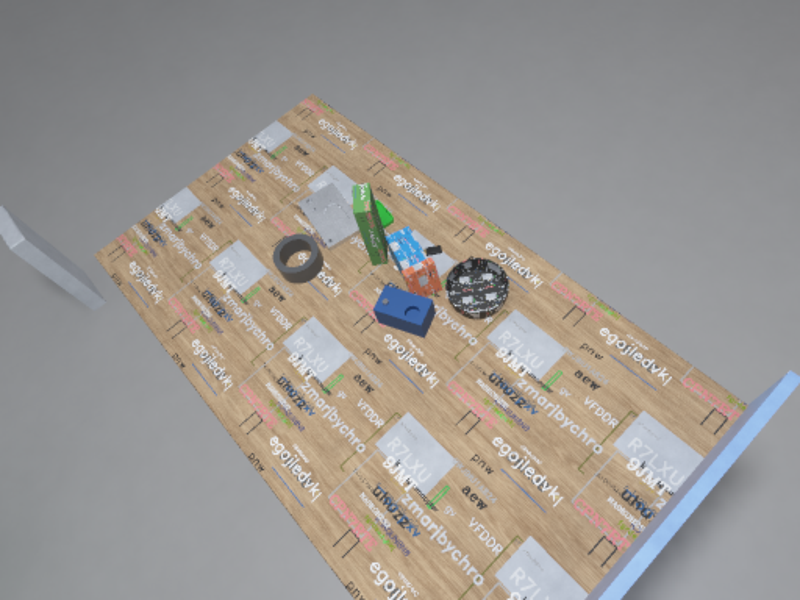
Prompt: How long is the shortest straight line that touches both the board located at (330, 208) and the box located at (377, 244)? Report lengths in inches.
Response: 1.3 in

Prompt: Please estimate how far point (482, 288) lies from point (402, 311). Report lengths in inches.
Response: 7.5 in

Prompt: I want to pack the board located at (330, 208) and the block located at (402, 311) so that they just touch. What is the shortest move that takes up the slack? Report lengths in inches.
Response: 7.7 in

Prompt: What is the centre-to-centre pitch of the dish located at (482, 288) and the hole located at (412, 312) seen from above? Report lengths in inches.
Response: 5.9 in

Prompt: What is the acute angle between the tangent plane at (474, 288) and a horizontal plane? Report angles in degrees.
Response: 0 degrees

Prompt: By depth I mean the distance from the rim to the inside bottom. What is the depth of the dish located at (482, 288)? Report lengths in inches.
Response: 1.5 in

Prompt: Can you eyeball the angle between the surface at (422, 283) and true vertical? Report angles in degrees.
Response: 14 degrees

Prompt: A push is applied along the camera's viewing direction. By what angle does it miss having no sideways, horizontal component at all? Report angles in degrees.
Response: 30 degrees

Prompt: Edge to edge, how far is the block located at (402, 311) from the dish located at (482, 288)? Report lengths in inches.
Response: 1.3 in

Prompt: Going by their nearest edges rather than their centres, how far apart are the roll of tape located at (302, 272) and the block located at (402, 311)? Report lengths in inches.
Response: 7.4 in

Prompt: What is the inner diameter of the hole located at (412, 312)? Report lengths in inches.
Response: 1.2 in

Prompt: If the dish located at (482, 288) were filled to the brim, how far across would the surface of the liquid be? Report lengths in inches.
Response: 5.0 in

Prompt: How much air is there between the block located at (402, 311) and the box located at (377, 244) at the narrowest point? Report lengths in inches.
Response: 3.6 in

